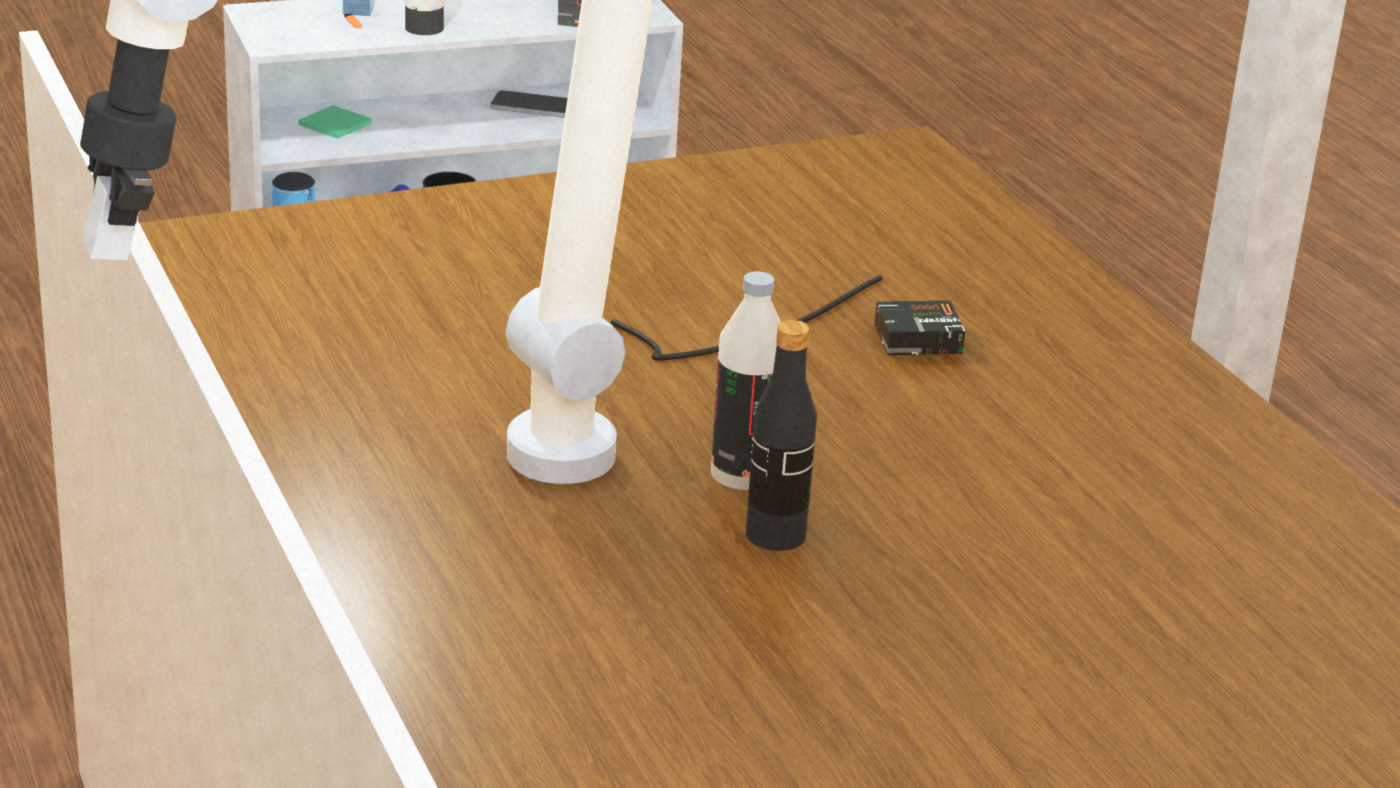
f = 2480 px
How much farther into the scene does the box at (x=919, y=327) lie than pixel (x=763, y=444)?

42 cm

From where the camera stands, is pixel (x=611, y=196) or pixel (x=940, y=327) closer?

Pixel (x=611, y=196)

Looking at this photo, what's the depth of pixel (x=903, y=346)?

279 cm

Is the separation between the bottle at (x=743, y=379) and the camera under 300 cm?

Yep

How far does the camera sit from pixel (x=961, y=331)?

279 cm

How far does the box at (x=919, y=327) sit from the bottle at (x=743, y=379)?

39 cm

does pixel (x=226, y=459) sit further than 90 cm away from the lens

Yep

